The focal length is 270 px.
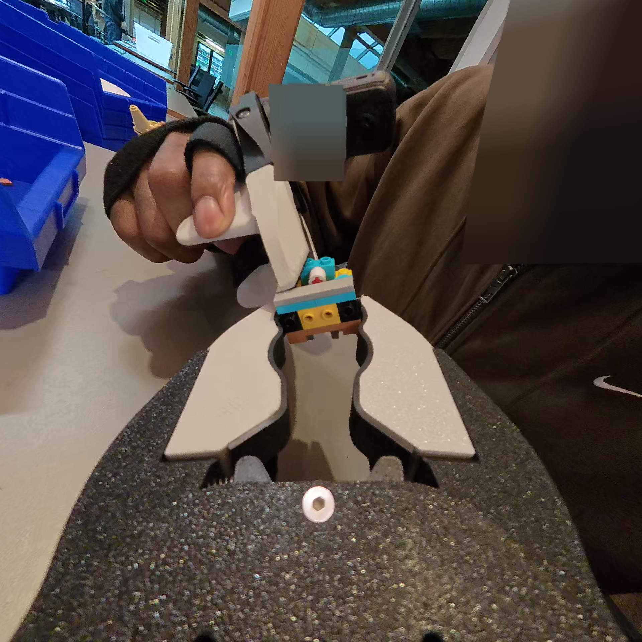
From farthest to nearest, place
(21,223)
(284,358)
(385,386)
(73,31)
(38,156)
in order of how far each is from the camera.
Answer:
1. (73,31)
2. (38,156)
3. (21,223)
4. (284,358)
5. (385,386)

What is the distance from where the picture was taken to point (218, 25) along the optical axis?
191.14 inches

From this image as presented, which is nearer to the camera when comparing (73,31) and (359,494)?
(359,494)

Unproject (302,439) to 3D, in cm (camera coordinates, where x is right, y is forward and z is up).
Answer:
(-1.3, 19.1, -8.4)

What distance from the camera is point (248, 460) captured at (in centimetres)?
6.0

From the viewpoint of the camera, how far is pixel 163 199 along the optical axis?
14.9 centimetres

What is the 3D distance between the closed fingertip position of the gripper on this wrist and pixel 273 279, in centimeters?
4.5

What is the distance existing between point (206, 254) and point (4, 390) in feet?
0.733

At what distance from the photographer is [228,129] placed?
14.6 centimetres

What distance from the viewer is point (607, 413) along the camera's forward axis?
0.172 meters

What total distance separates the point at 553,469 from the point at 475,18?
447.2 centimetres

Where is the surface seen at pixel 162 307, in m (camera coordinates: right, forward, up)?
(-0.136, 0.231, 0.012)

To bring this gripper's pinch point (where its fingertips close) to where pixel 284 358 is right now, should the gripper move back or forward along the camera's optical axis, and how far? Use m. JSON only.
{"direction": "back", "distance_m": 0.034}

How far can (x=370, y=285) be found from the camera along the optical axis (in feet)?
1.102

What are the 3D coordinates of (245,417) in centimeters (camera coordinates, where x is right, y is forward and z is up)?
(-2.0, 7.1, -2.5)

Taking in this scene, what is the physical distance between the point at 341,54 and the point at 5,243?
218.41 inches

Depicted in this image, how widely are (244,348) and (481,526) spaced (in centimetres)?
7.7

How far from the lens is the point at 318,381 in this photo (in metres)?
0.243

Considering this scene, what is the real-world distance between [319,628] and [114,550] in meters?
0.038

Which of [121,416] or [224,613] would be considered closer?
[224,613]

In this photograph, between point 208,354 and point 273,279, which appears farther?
point 273,279

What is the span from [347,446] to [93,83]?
74.1cm

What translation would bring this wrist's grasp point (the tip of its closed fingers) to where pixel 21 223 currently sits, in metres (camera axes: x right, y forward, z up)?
(-0.166, 0.006, 0.045)

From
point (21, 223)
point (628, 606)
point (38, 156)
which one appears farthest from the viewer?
point (38, 156)

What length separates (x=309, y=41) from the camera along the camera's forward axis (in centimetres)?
406.3

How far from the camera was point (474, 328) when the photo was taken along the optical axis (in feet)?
0.800

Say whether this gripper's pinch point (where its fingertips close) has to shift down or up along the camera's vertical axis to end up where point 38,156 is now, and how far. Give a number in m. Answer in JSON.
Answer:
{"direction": "up", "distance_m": 0.155}
